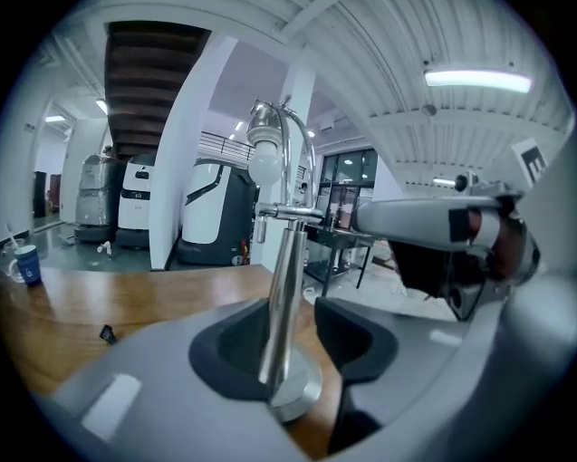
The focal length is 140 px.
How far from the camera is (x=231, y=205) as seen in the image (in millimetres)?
1210

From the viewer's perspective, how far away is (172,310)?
22.0cm

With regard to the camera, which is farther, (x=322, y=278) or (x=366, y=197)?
(x=366, y=197)

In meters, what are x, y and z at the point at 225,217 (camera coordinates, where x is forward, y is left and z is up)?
(1.203, 0.581, 0.122)

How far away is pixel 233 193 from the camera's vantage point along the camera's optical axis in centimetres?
119.9

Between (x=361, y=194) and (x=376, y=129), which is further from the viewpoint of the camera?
(x=361, y=194)

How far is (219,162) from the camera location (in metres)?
1.087

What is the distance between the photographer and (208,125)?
382.5 cm

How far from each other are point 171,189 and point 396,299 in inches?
118.07

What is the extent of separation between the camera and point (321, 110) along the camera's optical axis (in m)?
3.699

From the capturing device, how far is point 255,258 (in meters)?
1.152

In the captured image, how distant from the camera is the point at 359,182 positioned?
5.217 m

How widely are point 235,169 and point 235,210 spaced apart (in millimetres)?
385

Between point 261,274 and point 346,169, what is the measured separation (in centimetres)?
652.9

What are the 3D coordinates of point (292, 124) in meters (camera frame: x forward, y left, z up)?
(0.929, -0.027, 0.854)

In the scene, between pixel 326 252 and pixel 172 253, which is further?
pixel 326 252

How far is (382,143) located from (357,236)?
2.122 m

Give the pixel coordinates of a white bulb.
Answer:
(263, 163)
